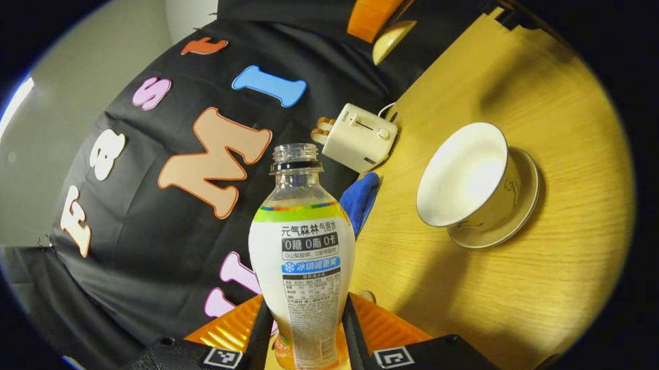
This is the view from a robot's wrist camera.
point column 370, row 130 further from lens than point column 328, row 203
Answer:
Yes
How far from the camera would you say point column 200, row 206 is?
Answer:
23.7 in
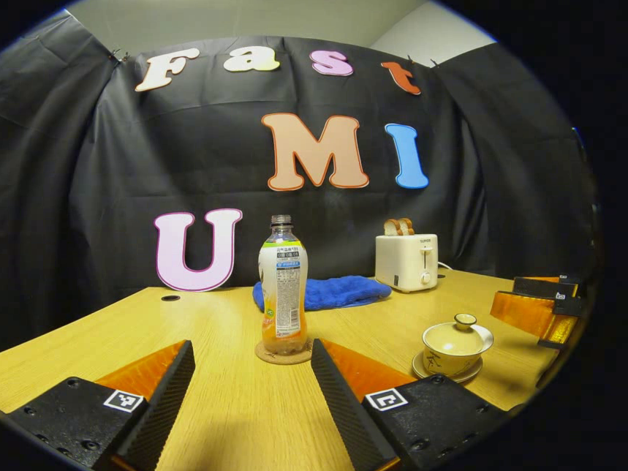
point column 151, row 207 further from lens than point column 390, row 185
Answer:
No
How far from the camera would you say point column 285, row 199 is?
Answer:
28.3 in
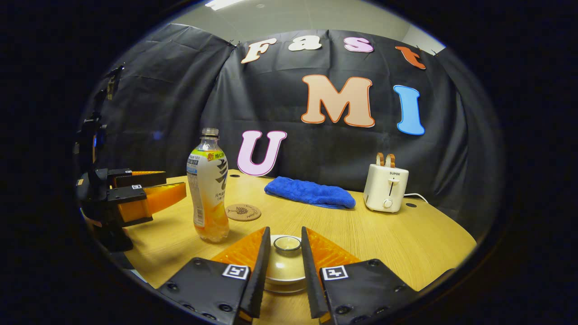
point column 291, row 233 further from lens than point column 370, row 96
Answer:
No
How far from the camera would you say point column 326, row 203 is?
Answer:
18.2 in
